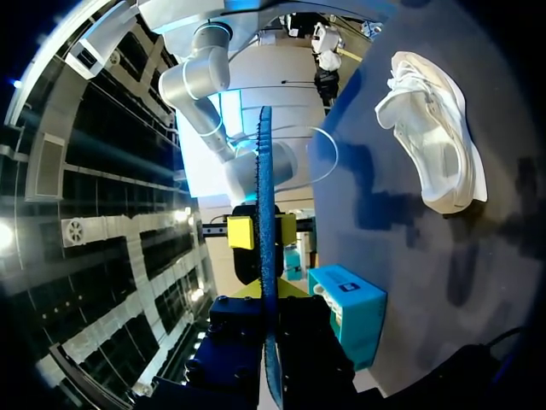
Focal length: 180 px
[INFO] farther from lens, pixel 313,178 or pixel 127,193: Pixel 127,193
[INFO] real distance pixel 289,108 to pixel 207,198: 161 centimeters
[INFO] lens-to-pixel 289,108 distance: 209 centimeters
